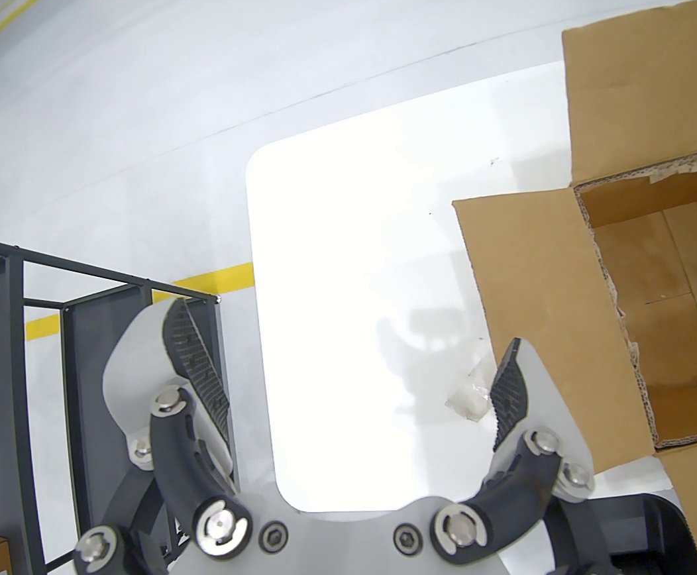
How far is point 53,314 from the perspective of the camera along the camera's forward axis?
1.43 m

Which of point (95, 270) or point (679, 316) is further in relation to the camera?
point (95, 270)

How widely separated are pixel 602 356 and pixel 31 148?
2623 millimetres

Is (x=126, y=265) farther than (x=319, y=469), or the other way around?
(x=126, y=265)

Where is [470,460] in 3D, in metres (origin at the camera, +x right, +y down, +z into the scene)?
(0.161, 0.225, 0.397)

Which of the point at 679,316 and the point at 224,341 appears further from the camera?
the point at 224,341

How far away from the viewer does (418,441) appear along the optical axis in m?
0.41

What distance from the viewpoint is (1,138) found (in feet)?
5.91

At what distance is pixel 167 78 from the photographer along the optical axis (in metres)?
1.52

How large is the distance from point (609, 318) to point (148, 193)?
65.68 inches

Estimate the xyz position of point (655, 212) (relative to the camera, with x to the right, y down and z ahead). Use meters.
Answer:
(0.397, -0.099, 0.407)

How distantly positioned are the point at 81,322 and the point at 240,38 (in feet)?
4.56

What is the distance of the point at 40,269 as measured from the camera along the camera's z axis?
1513 millimetres

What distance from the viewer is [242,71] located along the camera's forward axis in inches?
56.01

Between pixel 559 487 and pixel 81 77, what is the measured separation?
2540 millimetres

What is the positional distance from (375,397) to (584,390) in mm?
260

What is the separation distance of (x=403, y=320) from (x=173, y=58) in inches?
72.20

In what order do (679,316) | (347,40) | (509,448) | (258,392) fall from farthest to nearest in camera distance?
(347,40) > (258,392) > (679,316) > (509,448)

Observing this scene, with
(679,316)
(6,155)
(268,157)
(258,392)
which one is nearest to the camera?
(679,316)

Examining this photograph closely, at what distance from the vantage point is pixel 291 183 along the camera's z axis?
0.53 m

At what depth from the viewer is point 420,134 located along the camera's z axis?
500 mm

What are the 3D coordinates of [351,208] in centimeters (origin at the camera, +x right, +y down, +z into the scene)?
(0.4, -12.2, 50.2)

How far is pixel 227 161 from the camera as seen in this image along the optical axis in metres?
1.34
